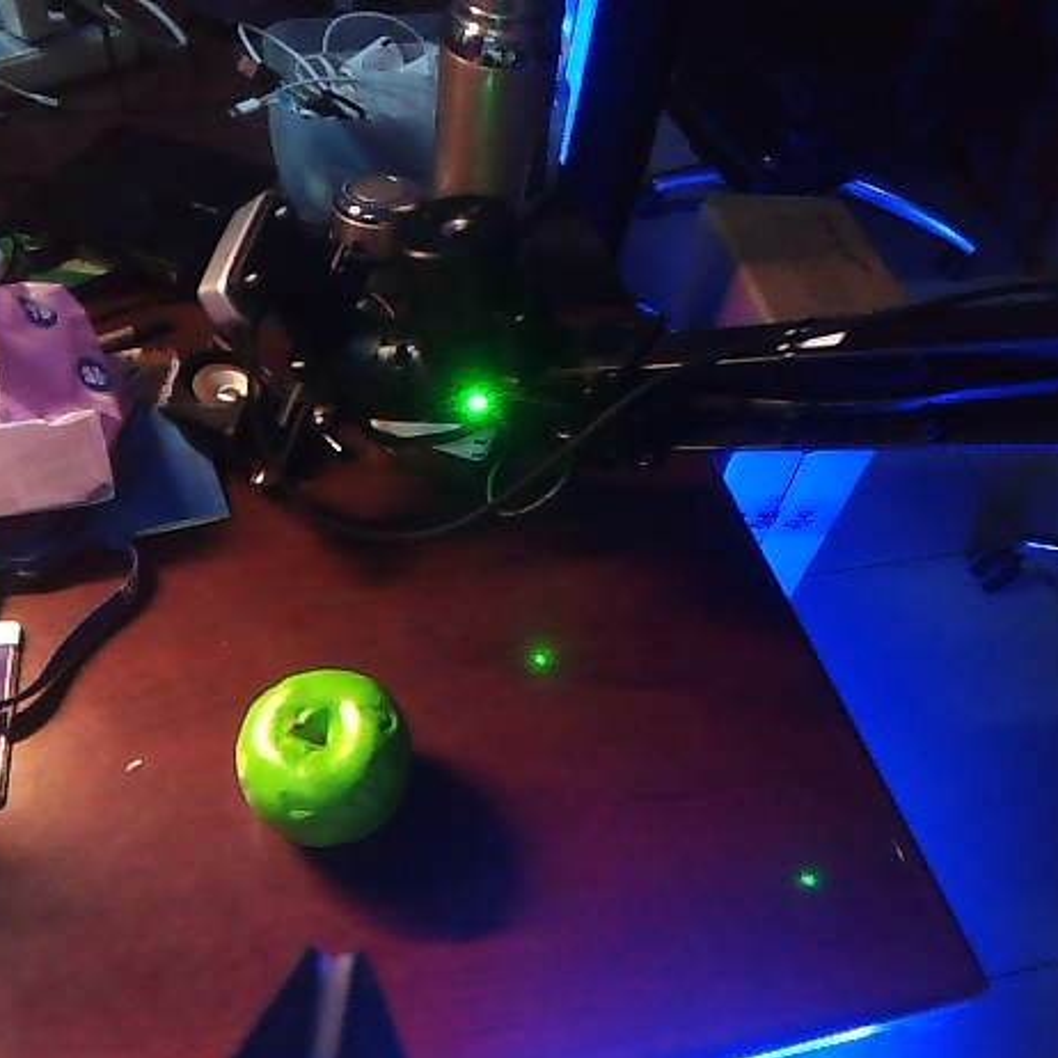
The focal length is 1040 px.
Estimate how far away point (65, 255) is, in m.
0.75
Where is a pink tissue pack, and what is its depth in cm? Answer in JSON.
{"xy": [10, 390], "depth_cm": 55.4}
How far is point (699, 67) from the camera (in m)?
1.99
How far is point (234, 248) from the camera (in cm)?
50.8
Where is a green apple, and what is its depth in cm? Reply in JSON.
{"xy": [326, 738], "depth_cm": 47.1}
